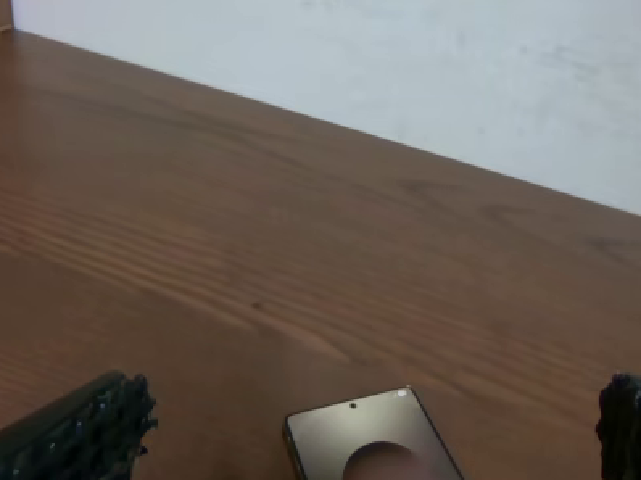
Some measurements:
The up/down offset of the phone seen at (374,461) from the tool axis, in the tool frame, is 15 cm down.
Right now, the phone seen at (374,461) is 19 cm from the gripper tips.
